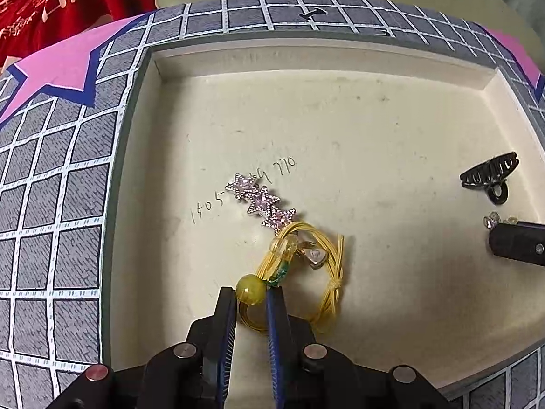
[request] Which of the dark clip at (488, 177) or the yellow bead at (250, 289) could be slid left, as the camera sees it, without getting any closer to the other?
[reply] the yellow bead
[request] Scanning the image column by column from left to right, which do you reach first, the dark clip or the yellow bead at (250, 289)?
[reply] the yellow bead
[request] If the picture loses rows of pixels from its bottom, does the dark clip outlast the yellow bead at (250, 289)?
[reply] yes
